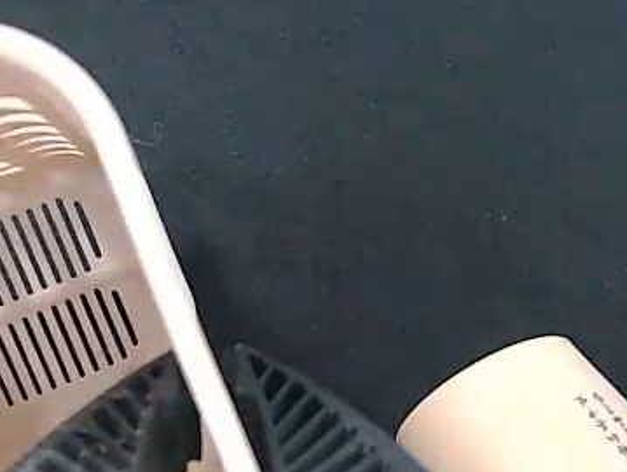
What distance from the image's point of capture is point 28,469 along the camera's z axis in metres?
0.098

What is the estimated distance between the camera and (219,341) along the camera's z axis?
0.801 ft

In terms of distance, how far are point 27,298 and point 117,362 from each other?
0.104 ft

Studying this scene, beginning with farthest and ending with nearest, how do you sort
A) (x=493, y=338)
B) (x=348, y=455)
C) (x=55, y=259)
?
(x=493, y=338) > (x=55, y=259) > (x=348, y=455)

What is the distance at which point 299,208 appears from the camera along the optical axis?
0.262 metres

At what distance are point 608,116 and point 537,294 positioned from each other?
6.8 cm

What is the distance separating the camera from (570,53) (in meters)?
0.273

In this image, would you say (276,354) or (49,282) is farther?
(276,354)

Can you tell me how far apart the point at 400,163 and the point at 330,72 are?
3.9 cm

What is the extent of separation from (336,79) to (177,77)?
5.3 cm

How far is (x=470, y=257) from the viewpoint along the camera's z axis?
9.93 inches

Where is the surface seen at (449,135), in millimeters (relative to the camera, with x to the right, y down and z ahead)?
(45, -33, 270)

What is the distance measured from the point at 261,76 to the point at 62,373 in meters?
0.118

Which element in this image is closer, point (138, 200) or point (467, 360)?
point (138, 200)

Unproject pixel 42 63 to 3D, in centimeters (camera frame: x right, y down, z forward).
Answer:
(-3.5, -2.3, 10.3)

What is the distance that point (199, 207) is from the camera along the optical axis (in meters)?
0.262

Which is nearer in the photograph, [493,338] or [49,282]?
[49,282]

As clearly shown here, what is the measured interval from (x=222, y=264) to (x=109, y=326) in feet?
0.165

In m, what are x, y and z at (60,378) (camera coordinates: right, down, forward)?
(-0.071, 0.040, 0.217)

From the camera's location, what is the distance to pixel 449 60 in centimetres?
27.3

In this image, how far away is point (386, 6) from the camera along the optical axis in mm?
267

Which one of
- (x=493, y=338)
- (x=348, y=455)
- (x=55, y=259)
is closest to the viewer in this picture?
(x=348, y=455)

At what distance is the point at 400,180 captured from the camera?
0.869 ft
